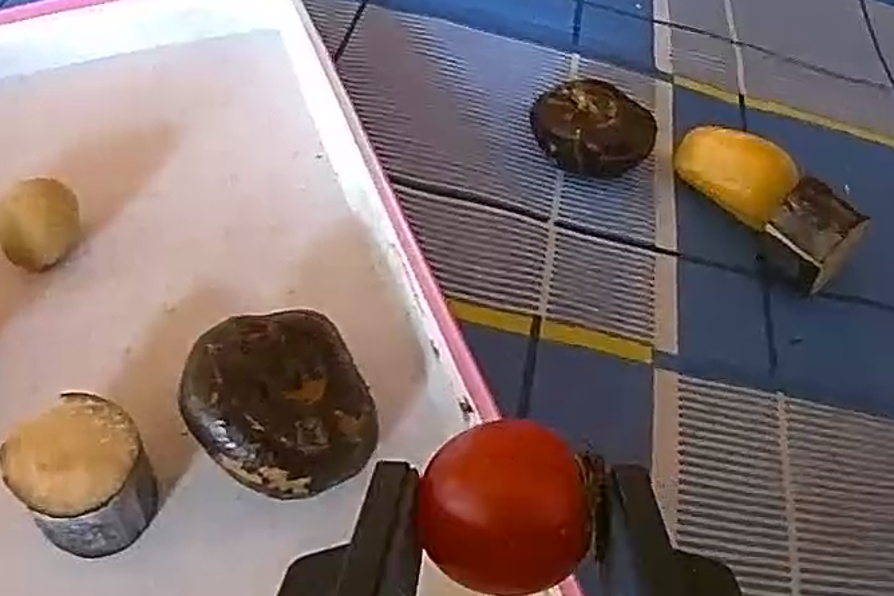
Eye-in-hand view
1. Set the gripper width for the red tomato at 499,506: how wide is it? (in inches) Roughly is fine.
Roughly 1 in
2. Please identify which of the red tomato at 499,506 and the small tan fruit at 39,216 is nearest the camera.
The red tomato
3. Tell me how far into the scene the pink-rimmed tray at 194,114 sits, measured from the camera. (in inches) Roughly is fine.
Roughly 11 in
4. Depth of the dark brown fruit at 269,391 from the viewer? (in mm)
Roughly 178 mm
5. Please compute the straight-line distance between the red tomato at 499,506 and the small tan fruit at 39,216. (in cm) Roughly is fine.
Roughly 18 cm
